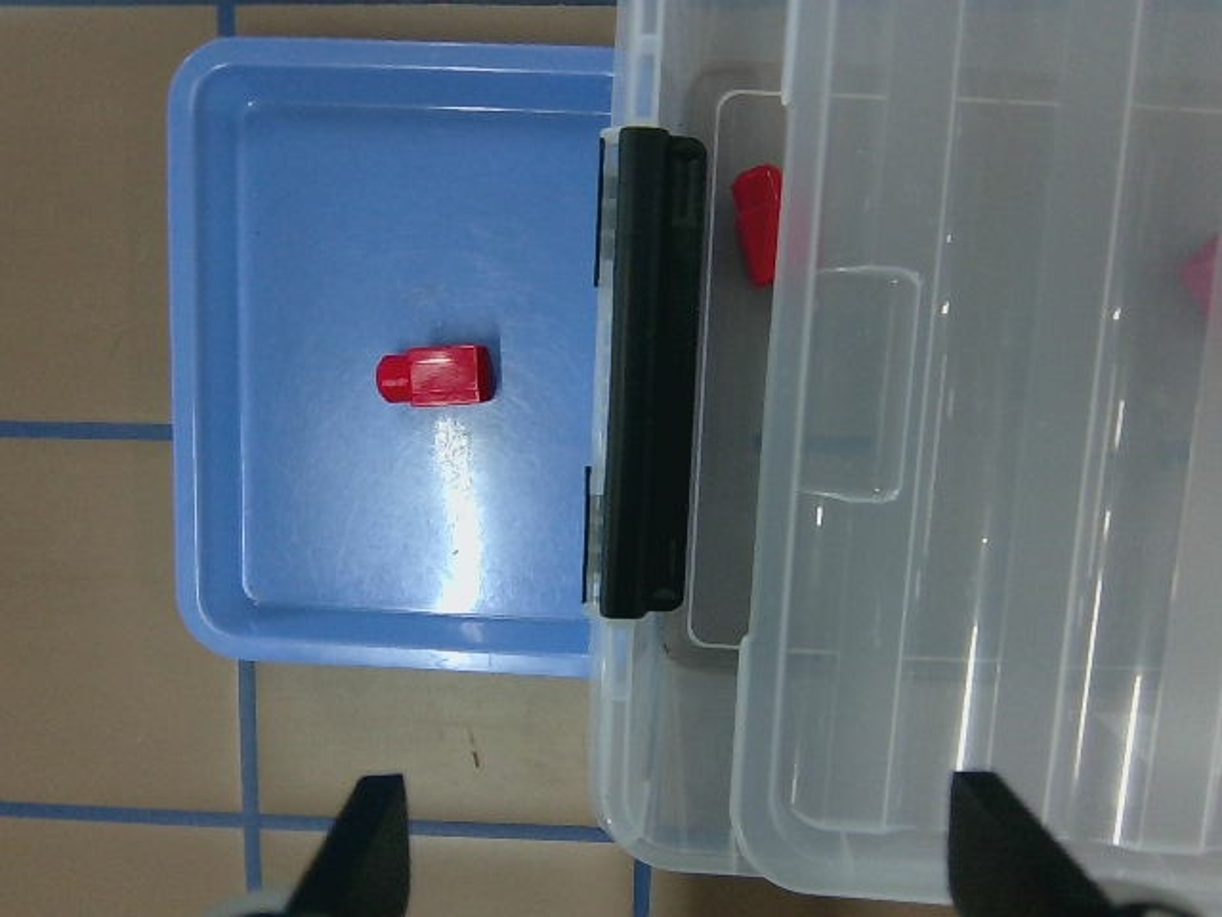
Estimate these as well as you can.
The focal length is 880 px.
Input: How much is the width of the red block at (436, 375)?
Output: Probably around 31 millimetres.
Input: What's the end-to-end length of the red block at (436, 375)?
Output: It comes to about 61 millimetres.
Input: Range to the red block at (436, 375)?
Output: I'd say 470 millimetres.
